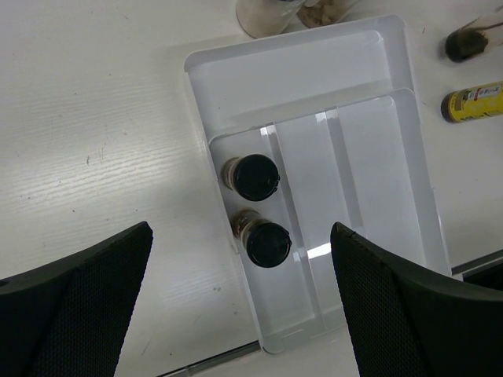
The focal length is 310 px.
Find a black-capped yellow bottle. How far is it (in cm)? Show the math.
Pixel: (477, 102)
Edges: (470, 88), (476, 118)
Span in pixels = sqrt((476 - 470)^2 + (118 - 88)^2) = 31 px
True span ≈ 3.9 cm
Distance from the camera = focal length * true span / span in pixels = 310 * 3.9 / 31 = 39.0 cm
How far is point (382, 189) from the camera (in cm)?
41.6
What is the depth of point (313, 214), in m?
0.40
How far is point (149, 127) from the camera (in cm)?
34.9
